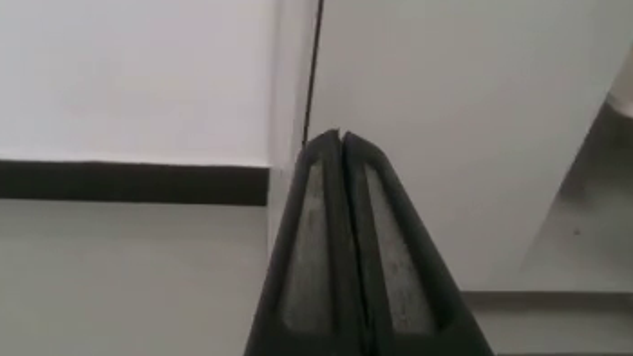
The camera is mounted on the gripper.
Taking the spot at pixel [317, 116] as the reference, the spot at pixel [28, 22] is farther away by 18.6 cm.
distance from the spot at pixel [190, 259] to the spot at pixel [317, 116] is roughly 36.3 cm
The distance between the lens and the spot at pixel [190, 259] is 73.1 cm.
